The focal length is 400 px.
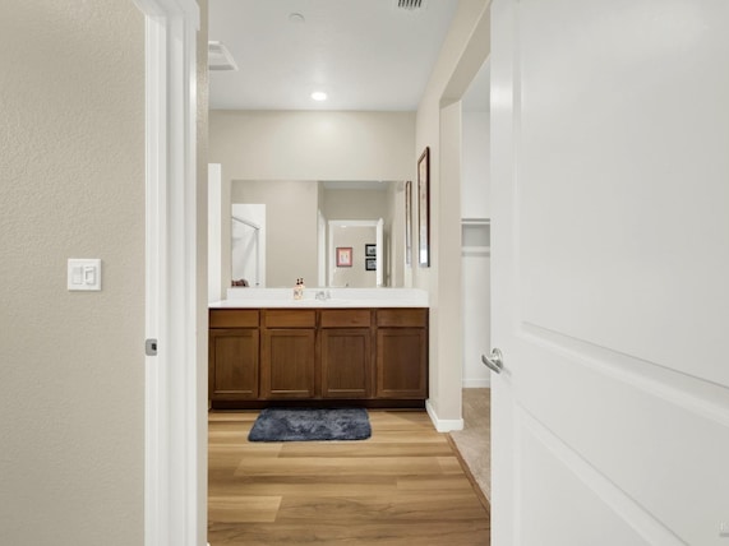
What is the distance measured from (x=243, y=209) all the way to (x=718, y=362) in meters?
3.58

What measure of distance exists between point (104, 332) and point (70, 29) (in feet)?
3.23

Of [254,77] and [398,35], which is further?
[254,77]

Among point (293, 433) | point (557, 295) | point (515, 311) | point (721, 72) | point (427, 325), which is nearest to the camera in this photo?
point (721, 72)

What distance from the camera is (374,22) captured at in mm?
2340

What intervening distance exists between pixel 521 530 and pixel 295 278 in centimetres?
290

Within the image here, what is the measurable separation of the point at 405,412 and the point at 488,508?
4.35 feet

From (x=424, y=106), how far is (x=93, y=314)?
9.32 ft

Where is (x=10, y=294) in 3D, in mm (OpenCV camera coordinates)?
(-1133, 67, 1242)

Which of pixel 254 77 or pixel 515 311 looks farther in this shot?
pixel 254 77

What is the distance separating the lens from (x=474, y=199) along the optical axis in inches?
142

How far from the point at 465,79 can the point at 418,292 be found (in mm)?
1674

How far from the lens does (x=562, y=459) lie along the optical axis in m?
0.82

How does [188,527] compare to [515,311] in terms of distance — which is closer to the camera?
[515,311]

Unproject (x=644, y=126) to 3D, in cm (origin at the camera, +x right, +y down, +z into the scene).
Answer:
(42, -22, 60)

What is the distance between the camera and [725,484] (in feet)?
1.55

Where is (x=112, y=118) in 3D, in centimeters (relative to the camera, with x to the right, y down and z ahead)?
(-81, -50, 125)

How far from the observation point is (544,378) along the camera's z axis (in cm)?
89

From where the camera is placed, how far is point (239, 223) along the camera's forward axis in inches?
143

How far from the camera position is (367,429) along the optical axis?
2.75 m

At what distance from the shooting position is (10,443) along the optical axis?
124 cm

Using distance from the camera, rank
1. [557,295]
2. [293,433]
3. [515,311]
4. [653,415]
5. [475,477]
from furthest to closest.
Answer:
[293,433] → [475,477] → [515,311] → [557,295] → [653,415]

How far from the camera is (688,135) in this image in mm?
528
